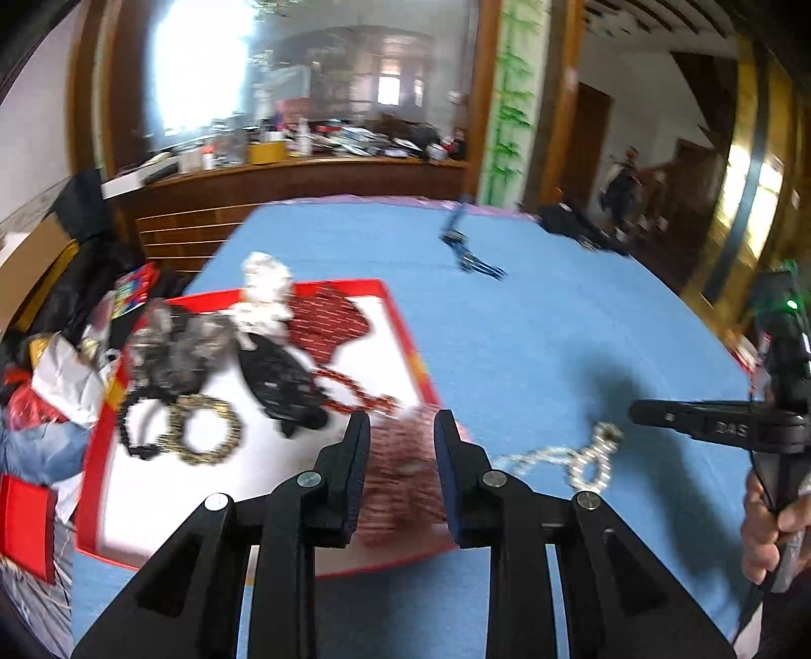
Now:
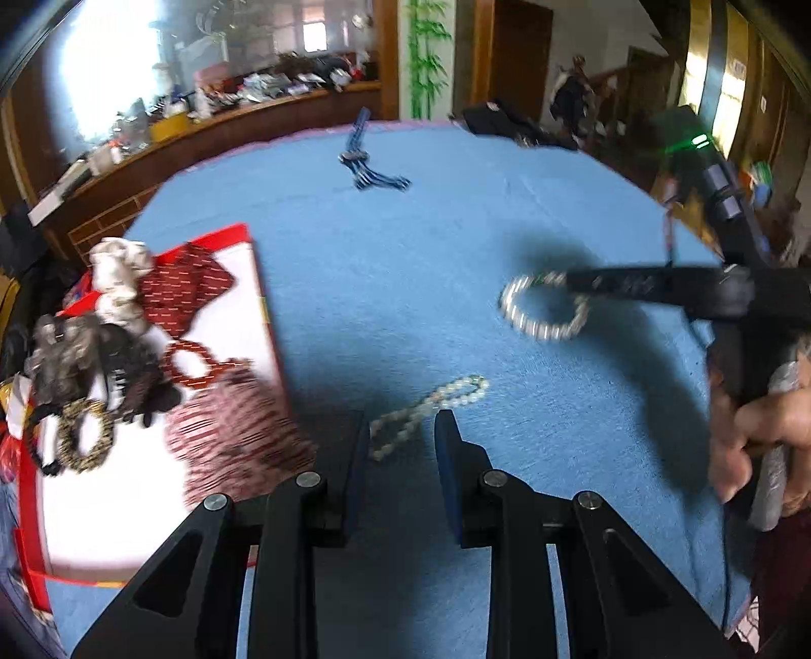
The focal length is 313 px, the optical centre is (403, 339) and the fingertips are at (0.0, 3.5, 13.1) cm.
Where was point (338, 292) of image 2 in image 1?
[462, 361]
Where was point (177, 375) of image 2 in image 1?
[325, 398]
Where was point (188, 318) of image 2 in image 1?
[331, 350]
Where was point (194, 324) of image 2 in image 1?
[337, 357]
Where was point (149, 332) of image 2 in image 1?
[291, 353]
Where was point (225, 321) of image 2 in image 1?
[369, 362]
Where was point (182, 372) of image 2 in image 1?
[330, 397]
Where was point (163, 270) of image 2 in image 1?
[311, 301]
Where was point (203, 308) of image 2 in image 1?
[343, 345]
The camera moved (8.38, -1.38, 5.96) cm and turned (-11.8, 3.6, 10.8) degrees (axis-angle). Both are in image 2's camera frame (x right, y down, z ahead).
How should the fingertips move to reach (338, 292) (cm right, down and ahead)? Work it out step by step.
In image 1: (462, 361)
Lens distortion: small
Corrected for the turn = (462, 361) rotated by (11.8, -3.6, -10.8) degrees = (439, 287)
Disparity in x = 439 − 338 = 101 px
Pixels from centre = 439 − 403 = 36 px
Depth = (focal length × move right − pixels from centre × move ahead) ÷ disparity = (313 × 8.38 − 36 × 5.96) ÷ 101 = (2622.94 − 214.56) ÷ 101 = 2408.38 ÷ 101 = 23.8 cm
Right of the camera ≈ -5.1 cm
Down from the camera ≈ -3.6 cm
From the fingertips = (right, down, depth) − fingertips = (-5.1, -3.6, 23.8) − (0.0, 3.5, 13.1) = (-5.1, -7.1, 10.7) cm
If I closed now, would that point be between the fingertips? no
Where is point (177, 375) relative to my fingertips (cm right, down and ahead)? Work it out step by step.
In image 1: (325, 398)
Lens distortion: too large to triangulate
Depth ≈ 16.9 cm
Right of the camera ≈ -15.2 cm
Down from the camera ≈ 2.5 cm
From the fingertips = (right, down, depth) − fingertips = (-15.2, 2.5, 16.9) − (0.0, 3.5, 13.1) = (-15.2, -1.0, 3.8) cm
If I closed now, would that point be between the fingertips? no
